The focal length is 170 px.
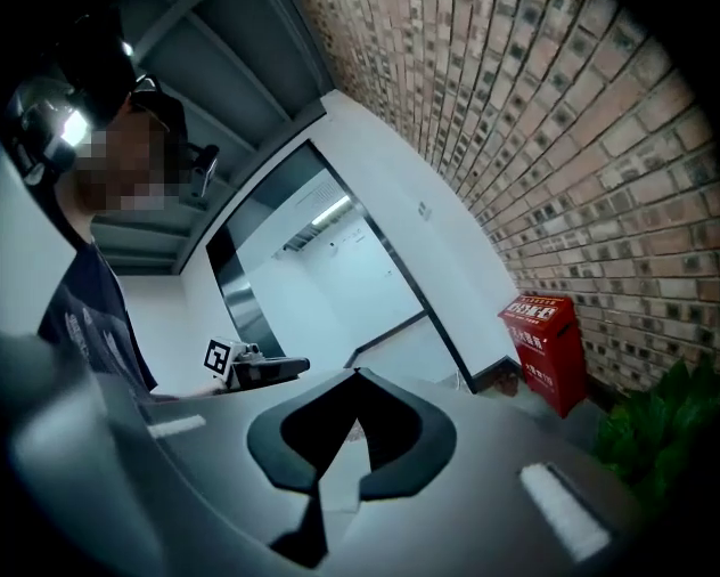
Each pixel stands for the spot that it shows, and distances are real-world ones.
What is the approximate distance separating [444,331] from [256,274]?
301.2 cm

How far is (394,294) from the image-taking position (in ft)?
13.801

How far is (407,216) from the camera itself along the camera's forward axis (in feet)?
3.670

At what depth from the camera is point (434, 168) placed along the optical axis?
34.67 inches

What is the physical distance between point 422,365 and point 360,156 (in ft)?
7.640

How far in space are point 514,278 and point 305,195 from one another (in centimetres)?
248.2

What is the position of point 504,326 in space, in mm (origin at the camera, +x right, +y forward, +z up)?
(994, 978, -268)

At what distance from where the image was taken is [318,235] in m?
4.723

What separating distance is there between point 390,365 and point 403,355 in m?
0.278

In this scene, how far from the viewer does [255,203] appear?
1.635m

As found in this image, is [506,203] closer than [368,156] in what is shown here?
Yes

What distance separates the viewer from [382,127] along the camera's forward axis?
1.003 m

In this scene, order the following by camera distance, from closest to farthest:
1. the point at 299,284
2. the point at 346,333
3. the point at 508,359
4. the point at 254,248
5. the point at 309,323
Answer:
the point at 508,359 → the point at 254,248 → the point at 309,323 → the point at 299,284 → the point at 346,333

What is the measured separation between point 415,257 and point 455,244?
276 mm

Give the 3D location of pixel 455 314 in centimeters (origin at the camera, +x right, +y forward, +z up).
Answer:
(64.9, 108.7, -17.7)

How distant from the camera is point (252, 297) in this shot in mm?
1988

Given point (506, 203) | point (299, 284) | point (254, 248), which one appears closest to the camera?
point (506, 203)

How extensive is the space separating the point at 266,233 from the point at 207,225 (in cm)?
83.4

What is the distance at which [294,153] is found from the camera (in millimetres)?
1345

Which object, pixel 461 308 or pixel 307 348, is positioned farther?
pixel 307 348

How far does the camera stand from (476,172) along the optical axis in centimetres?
60.1

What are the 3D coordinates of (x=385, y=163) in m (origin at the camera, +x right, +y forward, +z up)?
(0.179, 1.034, 0.867)

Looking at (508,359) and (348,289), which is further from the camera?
(348,289)
